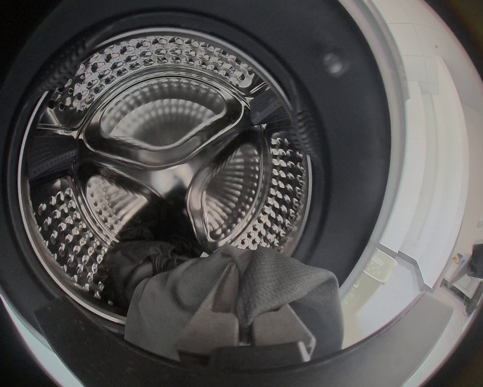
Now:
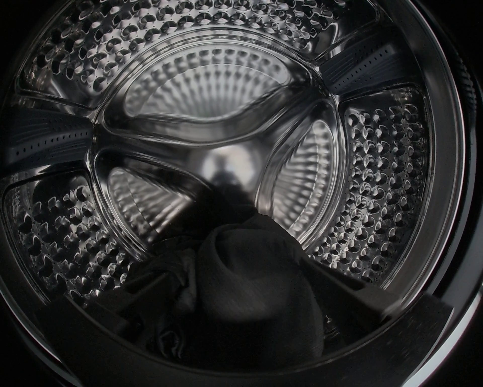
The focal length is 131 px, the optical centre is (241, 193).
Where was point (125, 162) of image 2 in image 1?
[100, 171]
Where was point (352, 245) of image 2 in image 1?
[266, 237]
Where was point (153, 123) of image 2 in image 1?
[120, 144]
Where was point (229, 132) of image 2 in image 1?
[171, 158]
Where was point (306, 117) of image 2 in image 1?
[234, 141]
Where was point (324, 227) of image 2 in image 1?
[248, 223]
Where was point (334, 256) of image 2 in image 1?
[254, 244]
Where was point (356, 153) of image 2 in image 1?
[276, 166]
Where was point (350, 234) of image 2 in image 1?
[265, 229]
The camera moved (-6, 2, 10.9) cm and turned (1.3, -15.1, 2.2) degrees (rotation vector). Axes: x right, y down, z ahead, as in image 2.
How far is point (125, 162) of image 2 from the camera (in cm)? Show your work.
Same point in image 1: (100, 171)
Lens distortion: too large to triangulate
Depth ≈ 16.1 cm
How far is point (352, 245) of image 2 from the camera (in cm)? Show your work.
Same point in image 1: (266, 237)
Lens distortion: too large to triangulate
Depth ≈ 19.5 cm
